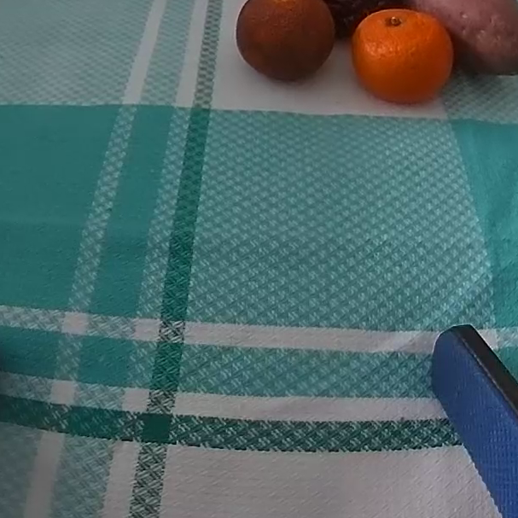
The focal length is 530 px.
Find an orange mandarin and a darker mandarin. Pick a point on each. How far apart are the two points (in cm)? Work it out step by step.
Orange mandarin: at (403, 55), depth ≈ 15.0 cm
Darker mandarin: at (285, 32), depth ≈ 15.6 cm
Gap across the image ≈ 3.6 cm
Depth gap = 15.6 - 15.0 = 0.6 cm
Straight-line distance = sqrt(gap across the image^2 + depth gap^2) = sqrt(3.6^2 + 0.6^2) = 3.6 cm
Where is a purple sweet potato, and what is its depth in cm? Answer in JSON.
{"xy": [467, 7], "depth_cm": 15.2}
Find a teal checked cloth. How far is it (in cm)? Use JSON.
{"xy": [131, 173], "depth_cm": 14.5}
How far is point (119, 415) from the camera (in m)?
0.10
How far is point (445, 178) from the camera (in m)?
0.14
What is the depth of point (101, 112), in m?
0.16
